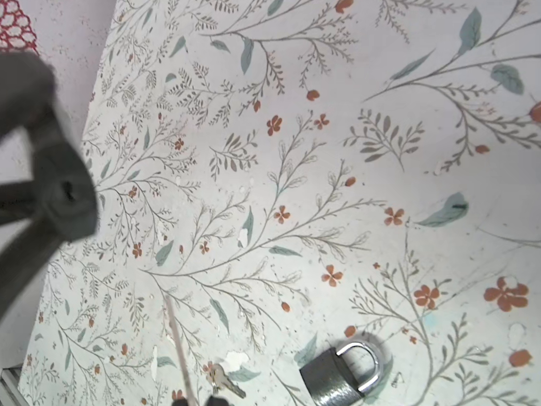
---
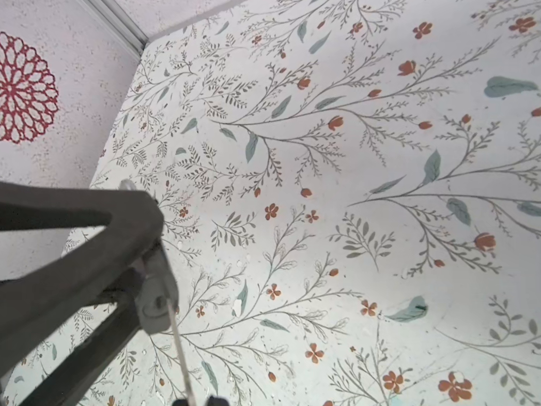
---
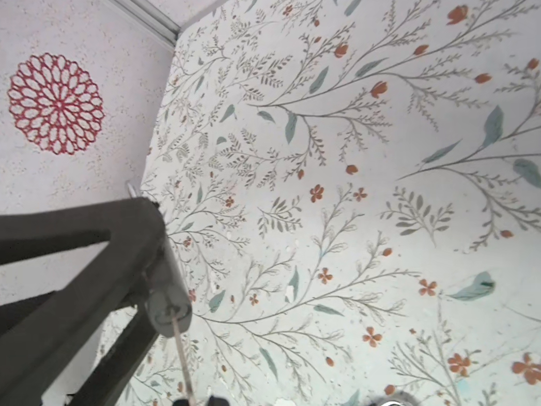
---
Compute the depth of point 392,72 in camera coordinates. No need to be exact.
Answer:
Roughly 0.36 metres.
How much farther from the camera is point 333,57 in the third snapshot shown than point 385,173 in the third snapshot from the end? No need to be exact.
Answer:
0.15 metres.
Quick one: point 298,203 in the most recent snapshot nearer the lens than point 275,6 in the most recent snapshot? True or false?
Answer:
True.
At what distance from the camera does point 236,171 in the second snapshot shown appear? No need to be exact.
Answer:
Roughly 0.42 metres.
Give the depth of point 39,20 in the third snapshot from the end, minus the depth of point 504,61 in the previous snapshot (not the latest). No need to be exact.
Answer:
0.23 metres.
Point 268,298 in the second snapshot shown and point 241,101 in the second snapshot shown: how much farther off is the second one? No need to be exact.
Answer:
Roughly 0.14 metres.
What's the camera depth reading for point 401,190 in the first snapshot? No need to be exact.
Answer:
Roughly 0.25 metres.
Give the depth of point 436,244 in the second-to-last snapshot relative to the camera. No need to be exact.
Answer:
Roughly 0.29 metres.
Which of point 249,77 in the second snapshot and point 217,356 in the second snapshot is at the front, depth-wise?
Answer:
Point 217,356 in the second snapshot.
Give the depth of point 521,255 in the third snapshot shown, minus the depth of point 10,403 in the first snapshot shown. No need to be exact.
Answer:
-0.21 metres.
